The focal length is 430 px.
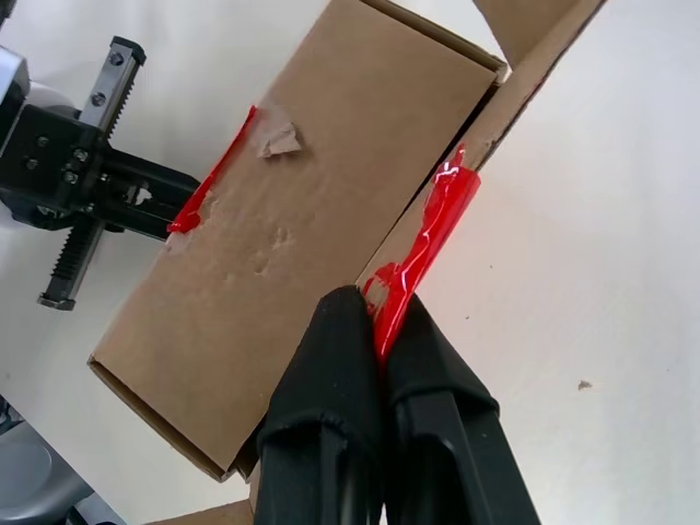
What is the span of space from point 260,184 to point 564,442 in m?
0.175

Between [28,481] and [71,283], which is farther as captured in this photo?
[28,481]

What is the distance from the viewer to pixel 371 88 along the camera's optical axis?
0.398ft

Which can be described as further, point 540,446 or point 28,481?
point 28,481

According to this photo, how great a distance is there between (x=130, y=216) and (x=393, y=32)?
12.9cm

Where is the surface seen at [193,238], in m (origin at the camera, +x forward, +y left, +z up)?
(0.126, 0.043, 0.005)

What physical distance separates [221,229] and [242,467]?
6.6 cm

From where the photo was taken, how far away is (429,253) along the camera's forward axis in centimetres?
6.8

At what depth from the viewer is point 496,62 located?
0.115 metres

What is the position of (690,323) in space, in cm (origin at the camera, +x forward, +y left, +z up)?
(18.9, -15.5, -3.0)

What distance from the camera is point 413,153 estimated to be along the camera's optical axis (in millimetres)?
118

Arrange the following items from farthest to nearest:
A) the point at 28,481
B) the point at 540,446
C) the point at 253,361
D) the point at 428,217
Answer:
1. the point at 28,481
2. the point at 540,446
3. the point at 253,361
4. the point at 428,217

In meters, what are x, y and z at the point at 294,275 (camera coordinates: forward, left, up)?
(0.119, 0.013, -0.005)

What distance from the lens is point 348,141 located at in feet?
0.393

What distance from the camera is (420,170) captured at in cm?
11.8

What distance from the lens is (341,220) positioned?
118 millimetres

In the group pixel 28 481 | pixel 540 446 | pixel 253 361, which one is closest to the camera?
pixel 253 361

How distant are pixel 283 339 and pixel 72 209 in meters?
0.113

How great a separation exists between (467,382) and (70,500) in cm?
44.0

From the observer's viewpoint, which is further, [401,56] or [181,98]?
[181,98]

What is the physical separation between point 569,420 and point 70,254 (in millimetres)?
236

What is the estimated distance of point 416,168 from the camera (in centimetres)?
11.8

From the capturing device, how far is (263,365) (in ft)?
0.374
